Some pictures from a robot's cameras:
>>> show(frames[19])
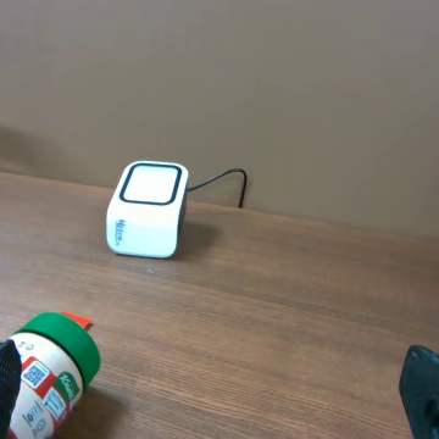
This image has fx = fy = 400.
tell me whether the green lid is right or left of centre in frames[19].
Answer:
left
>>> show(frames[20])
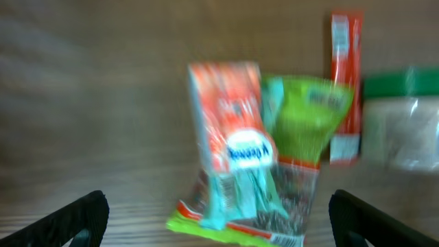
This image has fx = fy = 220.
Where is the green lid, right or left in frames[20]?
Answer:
right
